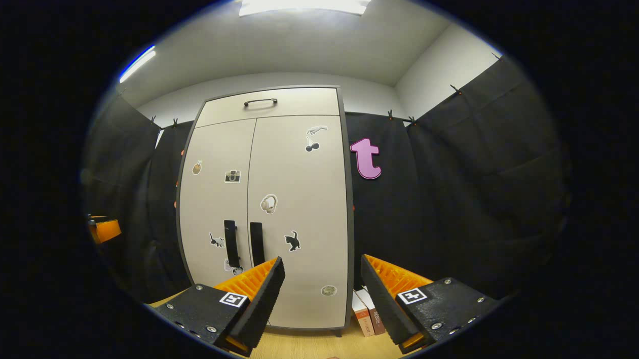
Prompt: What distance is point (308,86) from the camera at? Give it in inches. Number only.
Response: 21.1

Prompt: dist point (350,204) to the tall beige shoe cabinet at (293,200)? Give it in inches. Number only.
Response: 5.8

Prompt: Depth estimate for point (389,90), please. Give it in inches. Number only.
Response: 68.3

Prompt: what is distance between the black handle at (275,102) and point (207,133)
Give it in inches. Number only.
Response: 10.7

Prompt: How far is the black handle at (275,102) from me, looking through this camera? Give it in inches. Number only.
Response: 19.2

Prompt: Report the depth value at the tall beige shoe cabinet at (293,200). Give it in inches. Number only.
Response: 16.0

